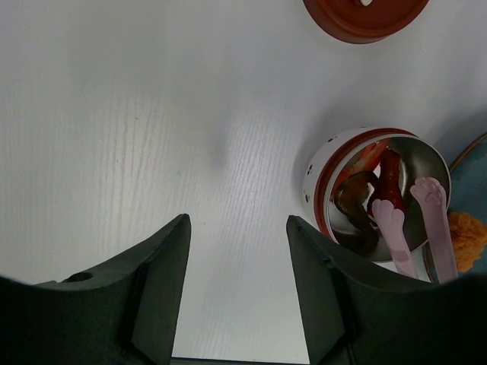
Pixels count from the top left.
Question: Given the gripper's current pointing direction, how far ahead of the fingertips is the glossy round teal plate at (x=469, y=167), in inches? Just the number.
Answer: 4.7

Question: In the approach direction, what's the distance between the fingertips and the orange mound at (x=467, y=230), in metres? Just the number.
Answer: 0.065

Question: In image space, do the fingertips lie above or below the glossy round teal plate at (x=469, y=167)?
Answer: below

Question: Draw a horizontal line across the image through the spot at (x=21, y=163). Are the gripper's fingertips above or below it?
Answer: below

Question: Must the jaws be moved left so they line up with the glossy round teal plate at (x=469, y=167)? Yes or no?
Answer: no

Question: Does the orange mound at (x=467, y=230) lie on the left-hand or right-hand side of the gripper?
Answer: right

